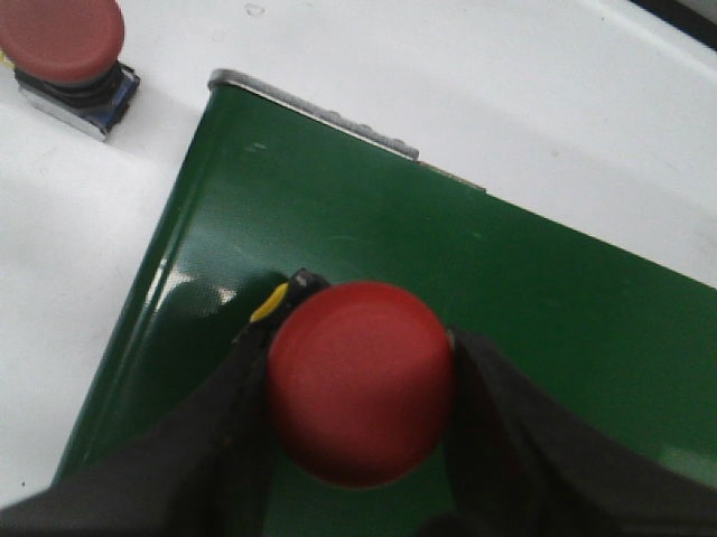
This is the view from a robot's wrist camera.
Q1. For this image, determine the depth of point [508, 405].
(A) 8.2 cm
(B) 2.2 cm
(C) 4.2 cm
(D) 16.0 cm
A1. (A) 8.2 cm

Q2. What is the distance between the camera and point [413, 422]?
(A) 22.6 cm
(B) 4.9 cm
(C) 48.7 cm
(D) 10.5 cm
A2. (D) 10.5 cm

Q3. What distance is point [659, 158] from the camera at?
(A) 52.2 cm
(B) 34.0 cm
(C) 80.1 cm
(D) 22.2 cm
A3. (B) 34.0 cm

Q4. For point [552, 261] and point [669, 73], which is farther from the camera?
(A) point [552, 261]
(B) point [669, 73]
A4. (B) point [669, 73]

Q5. Estimate how far from the lens point [24, 379] is.
(A) 22.7 cm
(B) 44.6 cm
A5. (A) 22.7 cm

Q6. Depth estimate for point [551, 403], please.
(A) 3.7 cm
(B) 8.4 cm
(C) 5.6 cm
A6. (B) 8.4 cm

Q7. Measure how far point [669, 73] and point [413, 422] are from each other.
(A) 33.8 cm
(B) 20.3 cm
(C) 56.2 cm
A7. (A) 33.8 cm

Q8. Please determine how far apart point [24, 379] and point [508, 405] are.
(A) 21.7 cm
(B) 10.6 cm
A8. (A) 21.7 cm

